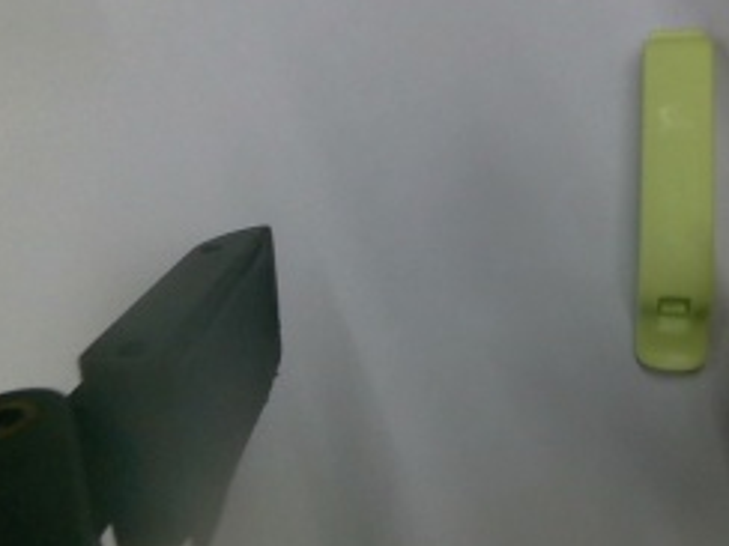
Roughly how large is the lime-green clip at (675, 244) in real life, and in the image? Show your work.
True span ≈ 6.6 cm
Edge pixels: (673, 368), (681, 31)
Span in pixels = √((681 − 673)² + (368 − 31)²) = 337 px
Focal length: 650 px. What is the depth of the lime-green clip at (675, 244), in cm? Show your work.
Depth = focal length × true span ÷ span in pixels = 650 × 6.6 ÷ 337 = 12.7 cm
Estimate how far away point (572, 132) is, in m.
0.139
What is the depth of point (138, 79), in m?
0.171
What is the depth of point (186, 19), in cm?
17.0
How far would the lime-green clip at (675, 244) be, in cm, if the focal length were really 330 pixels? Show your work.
Depth = focal length × true span ÷ span in pixels = 330 × 6.6 ÷ 337 = 6.5 cm
